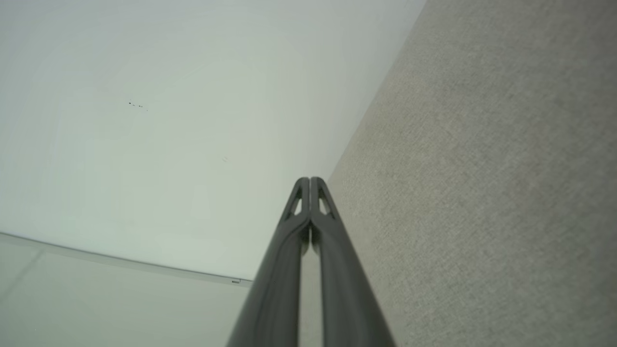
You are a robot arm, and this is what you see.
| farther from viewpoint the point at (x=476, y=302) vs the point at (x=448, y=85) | point at (x=448, y=85) |
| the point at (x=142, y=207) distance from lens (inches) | 30.8 |
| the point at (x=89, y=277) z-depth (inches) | 32.8 |
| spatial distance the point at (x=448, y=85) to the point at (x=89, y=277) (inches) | 47.9 |
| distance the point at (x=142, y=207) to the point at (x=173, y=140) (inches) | 12.0 |
